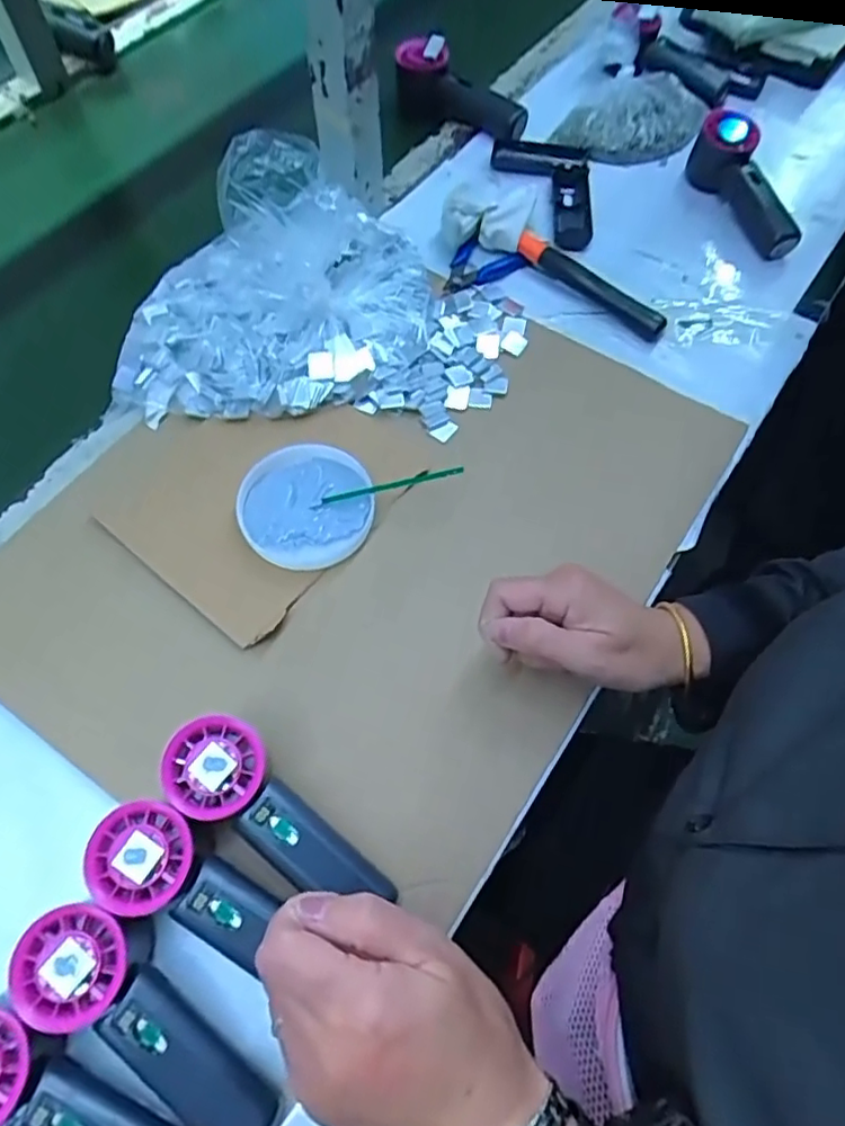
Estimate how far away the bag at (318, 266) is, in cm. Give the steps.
Edges: (121, 344), (525, 341)
Real size ≈ 32.6 cm
Size in pixels = √((525 − 121)² + (344 − 341)²) = 404 px
Focal length ≈ 670 px
Depth = focal length × real size ÷ size in pixels = 670 × 32.6 ÷ 404 = 54.1 cm
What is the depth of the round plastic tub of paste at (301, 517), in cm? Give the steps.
Edges: (235, 507), (375, 507)
Real size ≈ 10.7 cm
Size in pixels = 375 − 235 = 140 px
Depth = focal length × real size ÷ size in pixels = 670 × 10.7 ÷ 140 = 51.2 cm
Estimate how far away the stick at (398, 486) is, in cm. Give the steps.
Edges: (318, 505), (463, 467)
Real size ≈ 11.2 cm
Size in pixels = √((463 − 318)² + (505 − 467)²) = 150 px
Depth = focal length × real size ÷ size in pixels = 670 × 11.2 ÷ 150 = 50.0 cm
